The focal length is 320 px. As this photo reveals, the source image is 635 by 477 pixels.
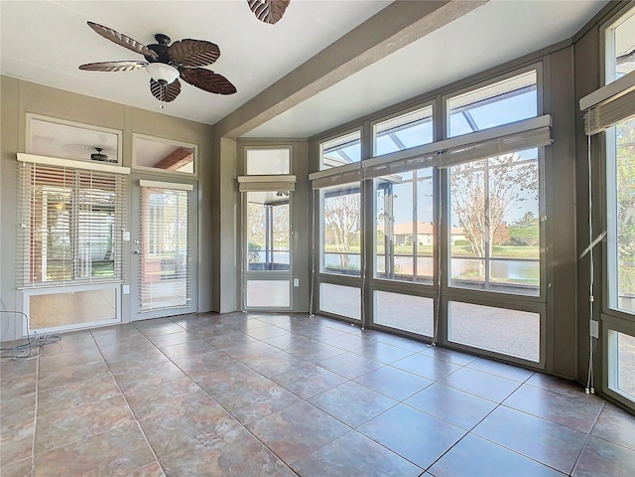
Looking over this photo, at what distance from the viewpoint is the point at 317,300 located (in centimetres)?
515

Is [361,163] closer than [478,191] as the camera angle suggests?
No

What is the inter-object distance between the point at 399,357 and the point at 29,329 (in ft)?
14.3

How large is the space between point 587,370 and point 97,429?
11.9ft

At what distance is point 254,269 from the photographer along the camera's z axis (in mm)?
5281

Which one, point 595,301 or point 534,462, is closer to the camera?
point 534,462

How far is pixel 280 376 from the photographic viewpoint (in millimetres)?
2764

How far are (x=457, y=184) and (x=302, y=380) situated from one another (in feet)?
8.53

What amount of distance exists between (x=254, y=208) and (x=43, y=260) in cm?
282

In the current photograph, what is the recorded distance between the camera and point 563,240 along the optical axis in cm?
277

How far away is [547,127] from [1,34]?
16.3 ft

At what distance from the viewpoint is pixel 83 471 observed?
162 centimetres

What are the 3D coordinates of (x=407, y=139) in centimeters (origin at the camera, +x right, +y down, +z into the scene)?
(113, -124, 398)

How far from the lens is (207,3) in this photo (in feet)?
8.18

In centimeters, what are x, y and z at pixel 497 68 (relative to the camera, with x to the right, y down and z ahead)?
(180, -170, 316)

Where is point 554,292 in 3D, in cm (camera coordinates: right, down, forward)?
(210, 48, 282)

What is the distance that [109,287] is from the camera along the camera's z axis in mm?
4406

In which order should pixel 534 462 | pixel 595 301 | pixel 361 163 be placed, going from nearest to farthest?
pixel 534 462 → pixel 595 301 → pixel 361 163

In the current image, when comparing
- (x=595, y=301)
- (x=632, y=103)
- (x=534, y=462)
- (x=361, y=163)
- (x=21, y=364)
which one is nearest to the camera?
(x=534, y=462)

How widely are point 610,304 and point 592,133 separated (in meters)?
1.31

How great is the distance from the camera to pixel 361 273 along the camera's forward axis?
4.51 m

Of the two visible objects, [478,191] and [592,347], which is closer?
[592,347]

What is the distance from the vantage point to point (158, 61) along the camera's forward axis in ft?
9.20
